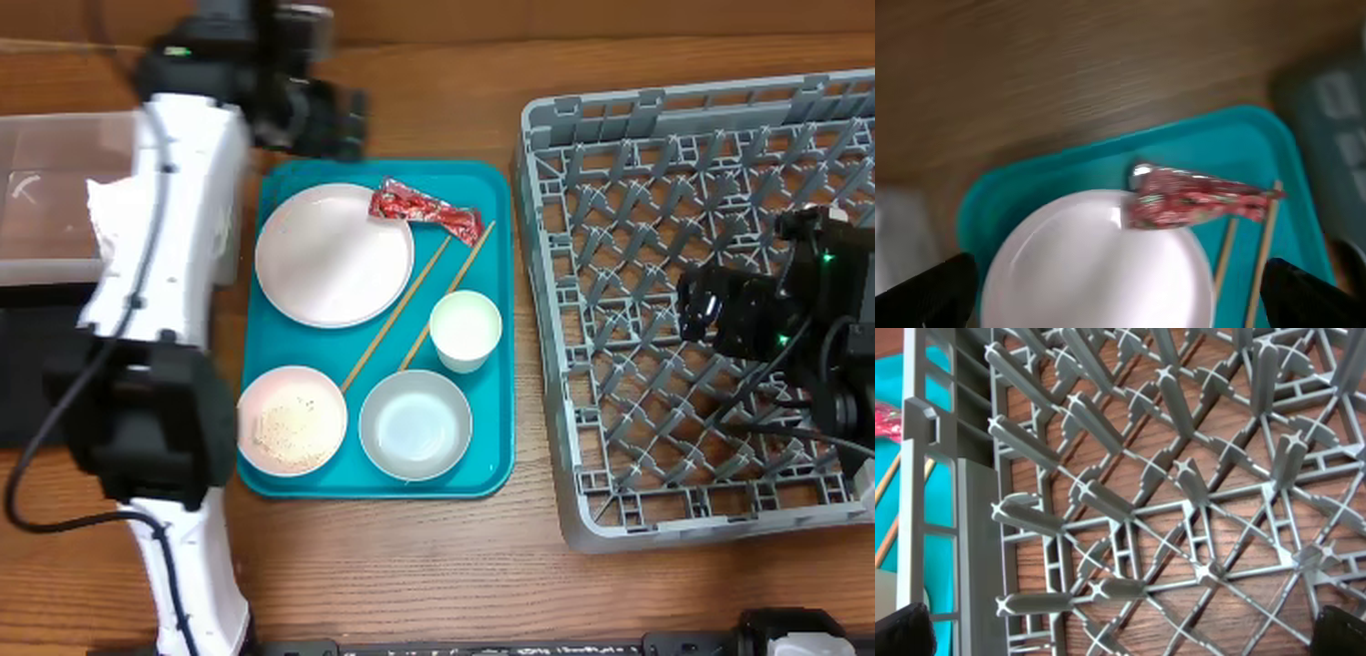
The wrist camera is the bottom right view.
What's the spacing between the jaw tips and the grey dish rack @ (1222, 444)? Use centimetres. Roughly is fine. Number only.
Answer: 19
